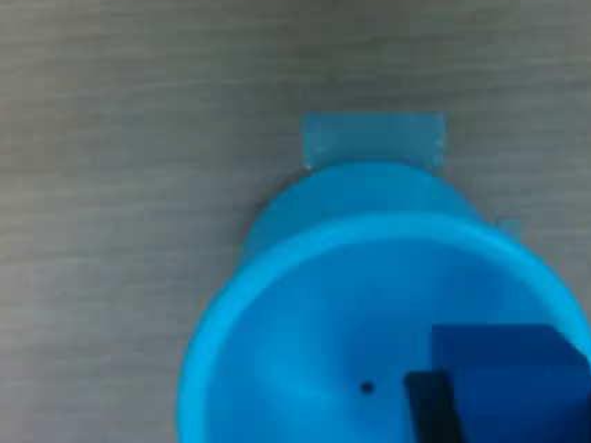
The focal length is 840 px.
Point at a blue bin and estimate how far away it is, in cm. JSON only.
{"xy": [368, 254], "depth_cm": 26.5}
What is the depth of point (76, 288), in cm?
26.8
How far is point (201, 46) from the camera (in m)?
0.25
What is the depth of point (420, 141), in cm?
26.1
